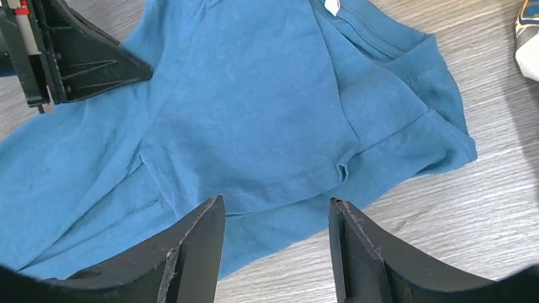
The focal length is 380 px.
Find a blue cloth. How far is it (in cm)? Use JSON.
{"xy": [280, 105], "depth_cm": 31.9}
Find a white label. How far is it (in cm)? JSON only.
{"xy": [332, 3], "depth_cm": 31.1}
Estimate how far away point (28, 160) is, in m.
0.385
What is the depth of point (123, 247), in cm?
35.4
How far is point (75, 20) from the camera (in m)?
0.282
